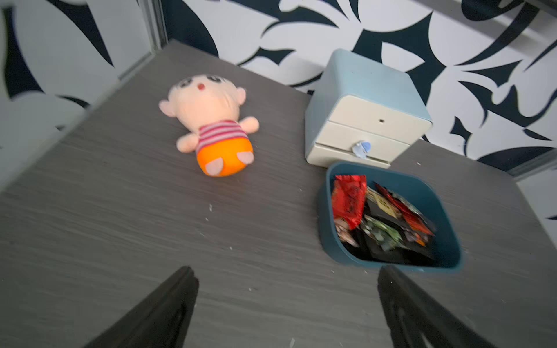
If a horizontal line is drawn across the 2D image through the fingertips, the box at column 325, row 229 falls above it.
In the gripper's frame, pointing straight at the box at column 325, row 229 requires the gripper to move down.
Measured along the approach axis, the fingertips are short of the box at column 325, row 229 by 16.8 centimeters.
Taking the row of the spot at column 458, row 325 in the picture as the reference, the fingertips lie above it.
